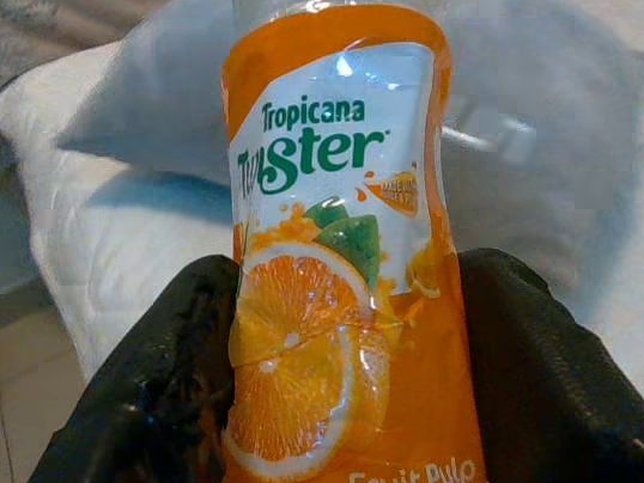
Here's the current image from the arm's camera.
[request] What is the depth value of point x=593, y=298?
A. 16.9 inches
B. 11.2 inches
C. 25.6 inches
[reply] B.
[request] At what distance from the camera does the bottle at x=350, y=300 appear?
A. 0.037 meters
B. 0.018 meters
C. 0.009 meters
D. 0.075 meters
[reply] D.
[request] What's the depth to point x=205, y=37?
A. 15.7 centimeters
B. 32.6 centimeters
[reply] B.
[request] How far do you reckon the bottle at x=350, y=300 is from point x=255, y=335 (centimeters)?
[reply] 1.6 centimeters.
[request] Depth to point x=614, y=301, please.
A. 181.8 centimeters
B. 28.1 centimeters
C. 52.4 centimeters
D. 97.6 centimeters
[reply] B.
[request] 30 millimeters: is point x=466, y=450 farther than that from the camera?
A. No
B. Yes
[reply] B.
